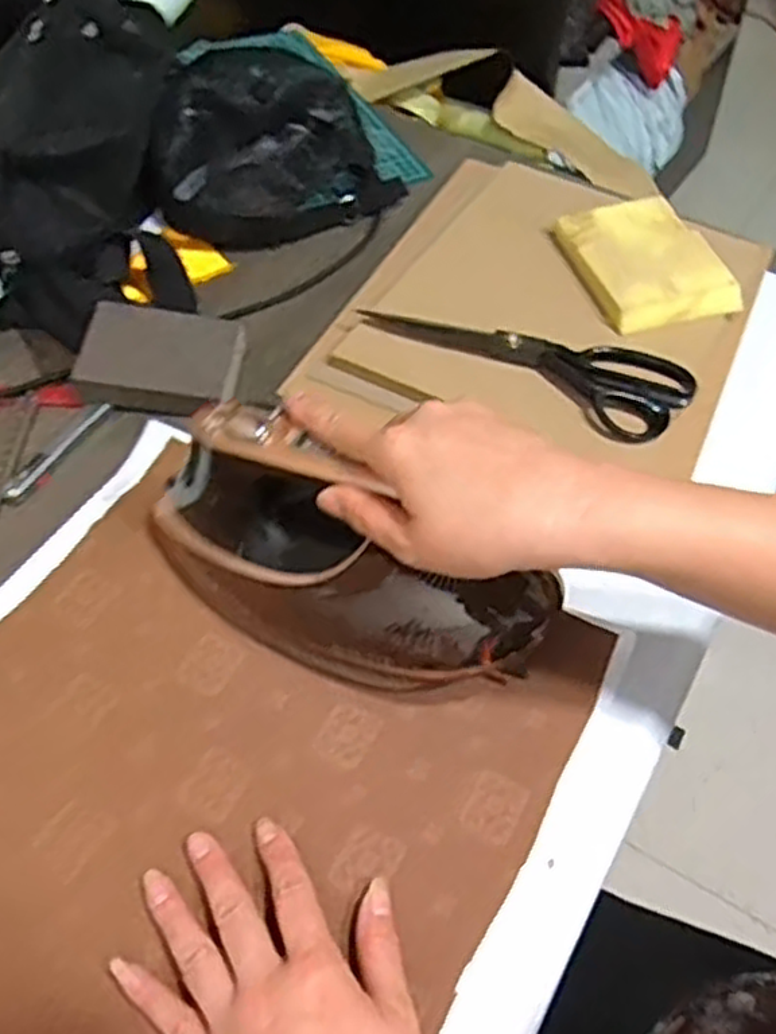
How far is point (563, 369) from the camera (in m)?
0.62
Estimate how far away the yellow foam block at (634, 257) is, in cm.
68.5
